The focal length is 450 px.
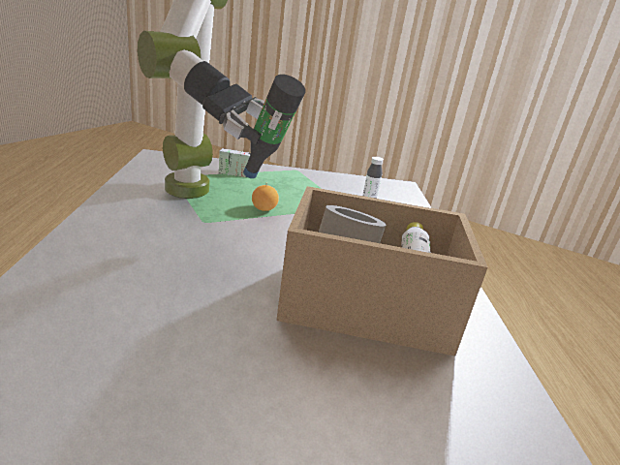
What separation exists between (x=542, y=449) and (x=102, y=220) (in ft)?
2.99

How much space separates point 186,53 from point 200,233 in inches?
14.49

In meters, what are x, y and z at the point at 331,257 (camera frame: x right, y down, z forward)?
(0.033, 0.038, 0.690)

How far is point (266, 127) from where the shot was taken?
2.758 ft

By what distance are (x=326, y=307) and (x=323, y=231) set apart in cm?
12.6

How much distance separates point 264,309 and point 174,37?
552mm

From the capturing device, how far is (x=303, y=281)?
716mm

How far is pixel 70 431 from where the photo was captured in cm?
52.5

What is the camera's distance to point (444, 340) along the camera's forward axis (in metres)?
0.73

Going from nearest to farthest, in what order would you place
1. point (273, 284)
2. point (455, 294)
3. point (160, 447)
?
1. point (160, 447)
2. point (455, 294)
3. point (273, 284)

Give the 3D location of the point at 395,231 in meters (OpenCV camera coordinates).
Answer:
(0.163, -0.003, 0.859)

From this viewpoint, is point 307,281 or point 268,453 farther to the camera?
point 307,281

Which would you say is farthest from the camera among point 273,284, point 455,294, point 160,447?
point 273,284

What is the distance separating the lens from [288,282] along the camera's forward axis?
0.72 metres

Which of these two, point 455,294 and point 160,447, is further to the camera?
point 455,294

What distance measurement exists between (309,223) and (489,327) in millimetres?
383

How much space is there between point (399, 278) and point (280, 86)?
0.39 metres

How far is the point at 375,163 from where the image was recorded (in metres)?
1.24

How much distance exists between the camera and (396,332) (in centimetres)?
73.3

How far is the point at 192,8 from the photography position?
90.2cm

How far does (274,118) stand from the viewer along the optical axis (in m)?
0.82

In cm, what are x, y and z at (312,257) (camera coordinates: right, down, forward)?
(0.4, 3.8, 69.5)
